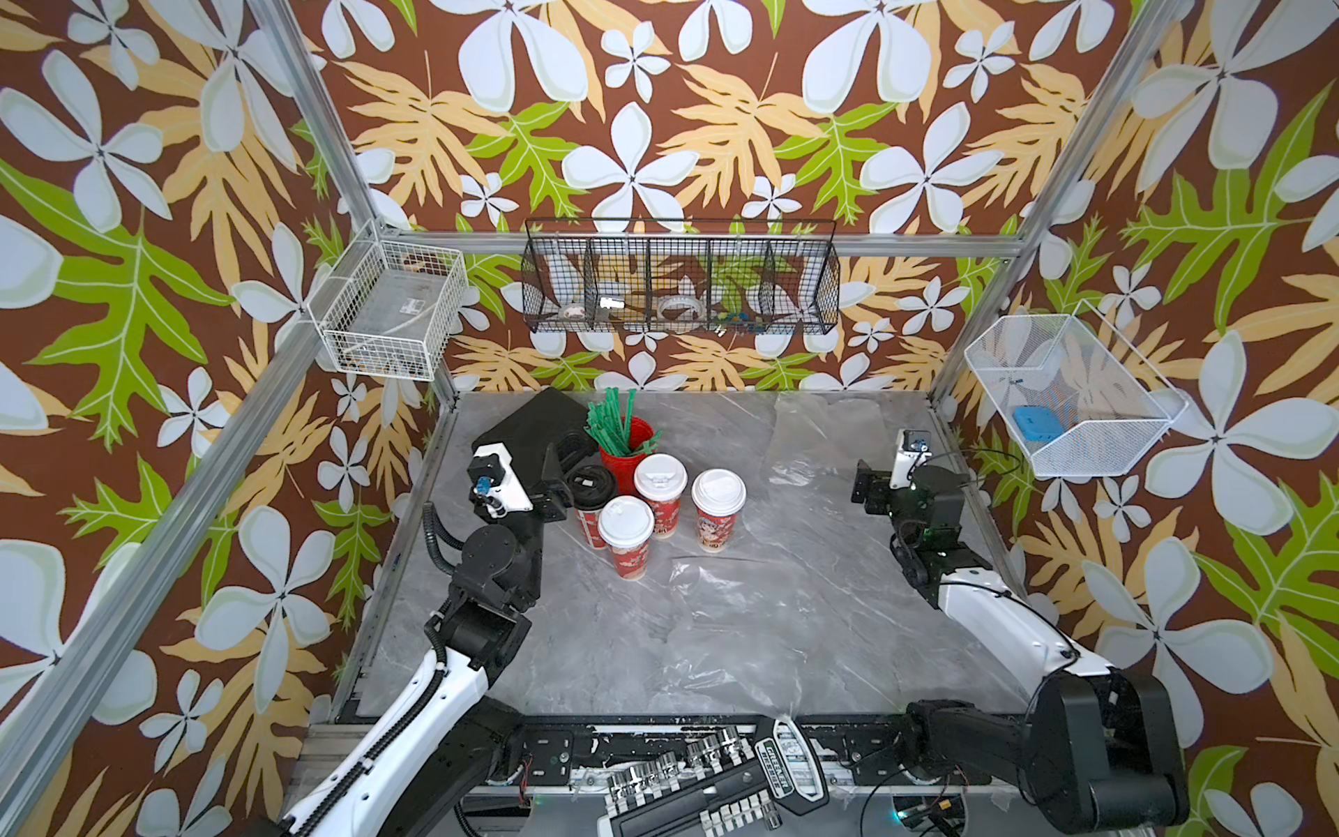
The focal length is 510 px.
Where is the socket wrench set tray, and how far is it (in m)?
(722, 785), 0.724 m
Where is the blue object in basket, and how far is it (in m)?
(1036, 423), 0.818 m
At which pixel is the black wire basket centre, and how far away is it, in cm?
(718, 274), 97.4 cm
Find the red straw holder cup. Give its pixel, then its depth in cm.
(639, 430), 98.1 cm
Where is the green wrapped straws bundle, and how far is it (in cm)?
(612, 430), 97.0 cm
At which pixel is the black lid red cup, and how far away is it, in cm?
(588, 487), 84.9 cm
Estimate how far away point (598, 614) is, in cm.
89.9
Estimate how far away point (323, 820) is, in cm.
41.1
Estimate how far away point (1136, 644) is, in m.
0.71
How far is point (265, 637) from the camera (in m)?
0.69
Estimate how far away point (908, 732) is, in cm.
67.5
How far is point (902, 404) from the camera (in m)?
1.22
